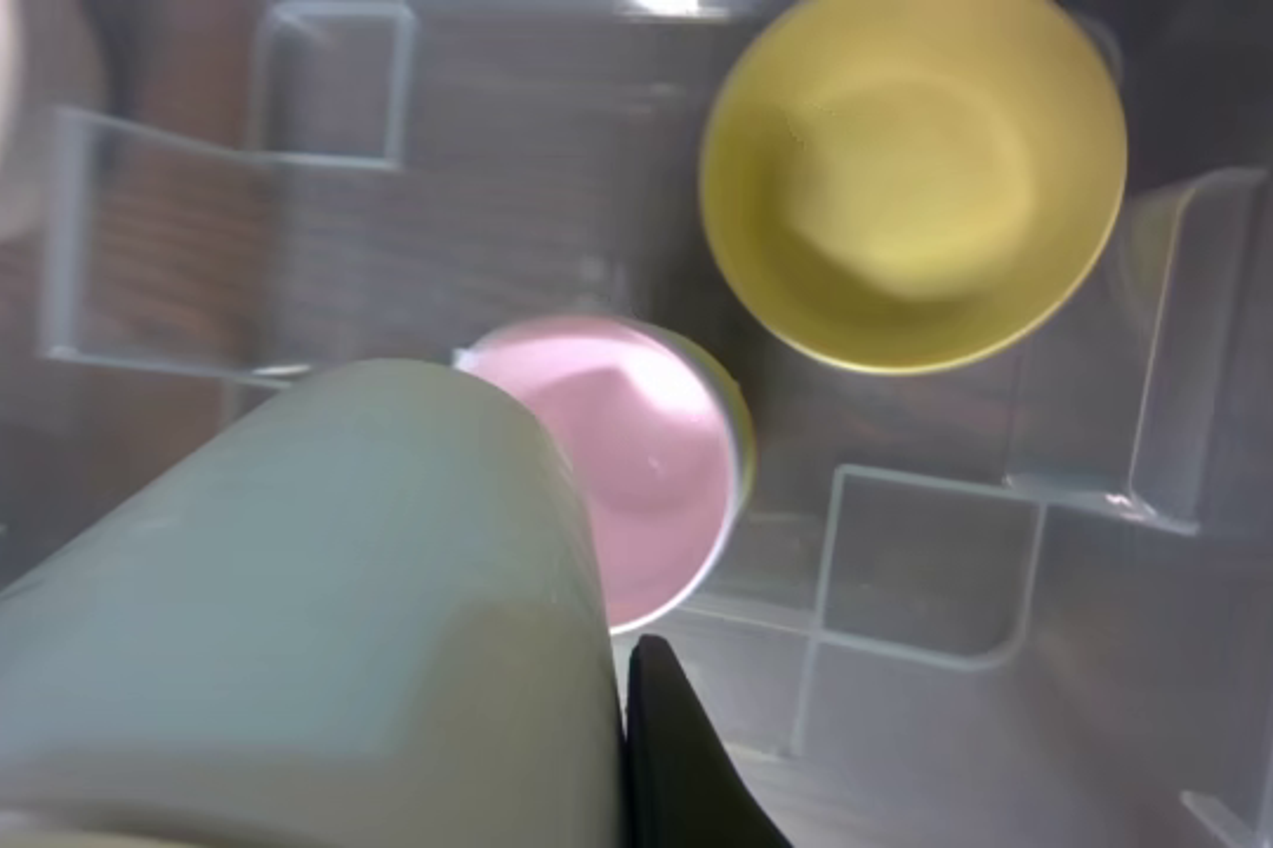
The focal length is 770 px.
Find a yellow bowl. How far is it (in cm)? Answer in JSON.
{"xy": [911, 161], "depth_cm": 26.2}
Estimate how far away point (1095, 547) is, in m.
0.28
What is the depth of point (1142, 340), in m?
0.27
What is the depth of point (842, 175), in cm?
26.9
